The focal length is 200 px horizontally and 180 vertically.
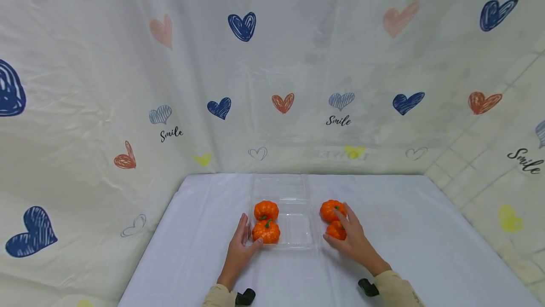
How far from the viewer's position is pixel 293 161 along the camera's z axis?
870 mm

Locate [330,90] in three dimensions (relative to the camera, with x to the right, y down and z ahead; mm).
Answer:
(208, -226, 650)

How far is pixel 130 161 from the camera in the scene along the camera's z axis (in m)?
0.492

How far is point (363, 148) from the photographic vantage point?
31.07 inches

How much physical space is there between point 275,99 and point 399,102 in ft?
1.314

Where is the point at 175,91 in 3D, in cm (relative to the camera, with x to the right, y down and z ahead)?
(-27.0, -20.5, 59.8)

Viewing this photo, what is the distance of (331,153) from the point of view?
0.830 m

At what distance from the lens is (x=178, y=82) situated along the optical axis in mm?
581

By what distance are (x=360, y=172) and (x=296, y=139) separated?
33.5cm

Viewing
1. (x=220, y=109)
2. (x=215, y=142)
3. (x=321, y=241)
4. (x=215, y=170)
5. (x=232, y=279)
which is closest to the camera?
(x=232, y=279)

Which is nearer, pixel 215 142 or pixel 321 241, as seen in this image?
pixel 321 241

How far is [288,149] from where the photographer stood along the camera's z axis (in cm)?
82.2

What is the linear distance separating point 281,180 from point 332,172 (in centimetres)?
25.2

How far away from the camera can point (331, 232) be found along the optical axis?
1.904 ft

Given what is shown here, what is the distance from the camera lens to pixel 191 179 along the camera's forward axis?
85.2 cm

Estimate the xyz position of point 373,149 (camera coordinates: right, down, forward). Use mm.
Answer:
(421, -17, 784)

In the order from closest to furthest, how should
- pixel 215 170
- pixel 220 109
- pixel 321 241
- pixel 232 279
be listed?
pixel 232 279 < pixel 321 241 < pixel 220 109 < pixel 215 170

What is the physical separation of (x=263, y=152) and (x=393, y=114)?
48.5 cm

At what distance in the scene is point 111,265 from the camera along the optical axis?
1.689ft

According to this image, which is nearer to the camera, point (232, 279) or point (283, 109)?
point (232, 279)

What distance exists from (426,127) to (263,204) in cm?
62.4

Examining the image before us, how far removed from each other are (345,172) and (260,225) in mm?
486

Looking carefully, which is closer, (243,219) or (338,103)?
(243,219)
